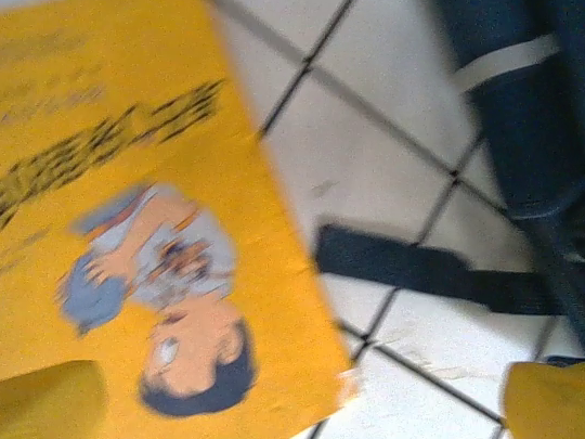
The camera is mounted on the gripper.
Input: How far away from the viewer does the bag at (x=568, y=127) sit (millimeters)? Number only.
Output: 200
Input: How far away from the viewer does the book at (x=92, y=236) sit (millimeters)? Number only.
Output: 171
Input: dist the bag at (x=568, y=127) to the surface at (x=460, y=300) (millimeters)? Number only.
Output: 101
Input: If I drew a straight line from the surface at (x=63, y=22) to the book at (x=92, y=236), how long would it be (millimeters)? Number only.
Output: 87
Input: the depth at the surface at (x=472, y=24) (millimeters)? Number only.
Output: 199
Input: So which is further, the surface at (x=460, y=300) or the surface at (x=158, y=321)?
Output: surface at (x=460, y=300)
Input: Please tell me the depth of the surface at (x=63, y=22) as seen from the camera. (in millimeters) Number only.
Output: 172
